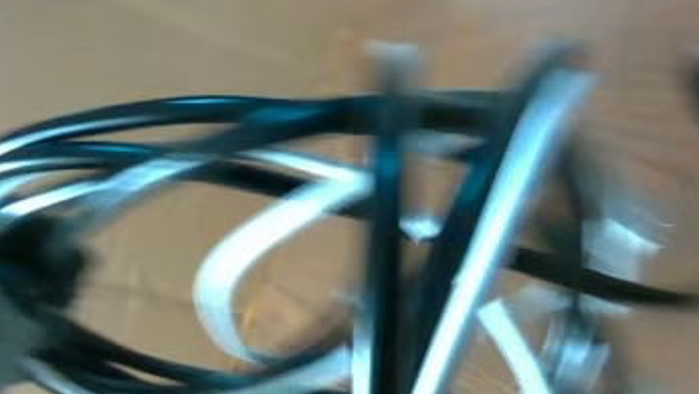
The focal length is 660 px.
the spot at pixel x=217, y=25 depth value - 944 mm
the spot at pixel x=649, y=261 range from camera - 393 mm
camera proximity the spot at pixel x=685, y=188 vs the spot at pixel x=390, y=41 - the spot at pixel x=685, y=188
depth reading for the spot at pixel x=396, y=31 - 839 mm
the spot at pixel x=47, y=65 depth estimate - 855 mm
